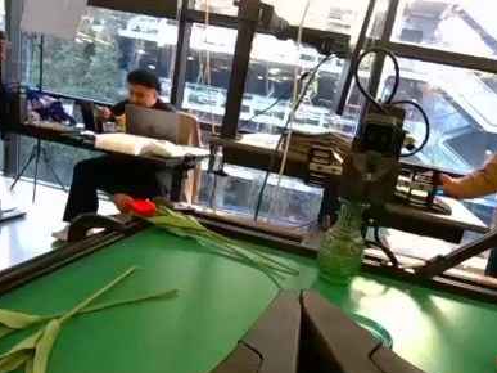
I want to point straight at the green leaf @ [17, 320]. In my camera view, up or down? -> Down
How far left/right must the TCP travel to sit in line with the green leaf @ [17, 320], in cm? -> 24.1 centimeters to the left
How much further along its pointing direction must the tool tip go to reach the level of the green leaf @ [17, 320], in cm? -> Roughly 24.0 centimeters
